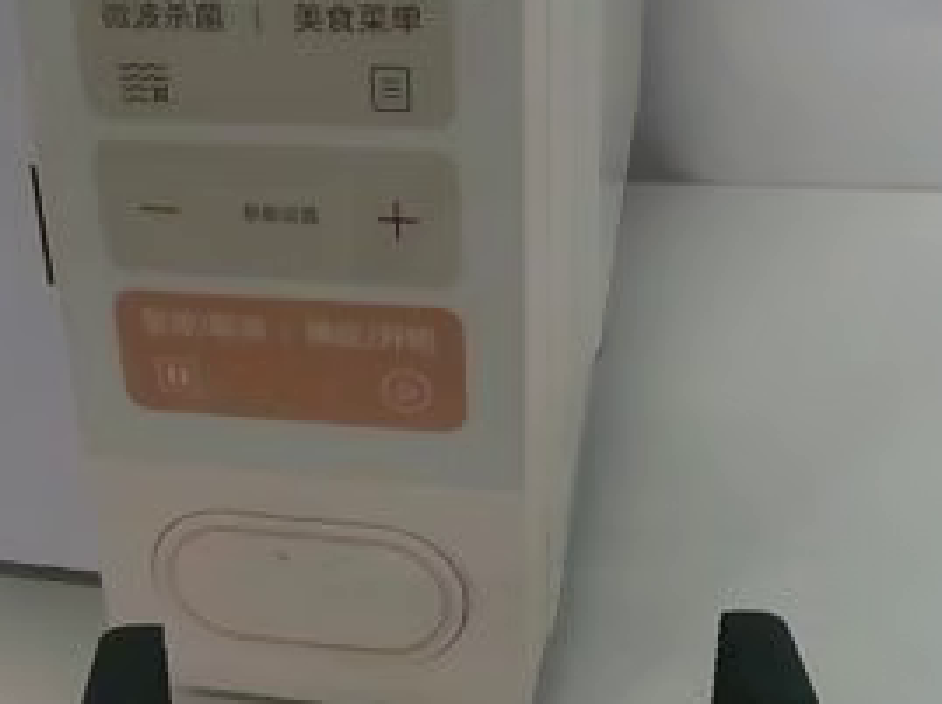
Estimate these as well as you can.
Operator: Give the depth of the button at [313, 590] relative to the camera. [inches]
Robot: The camera is 10 inches from the button at [313, 590].
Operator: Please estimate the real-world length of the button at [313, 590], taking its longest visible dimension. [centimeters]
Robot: It's 6 centimeters long.
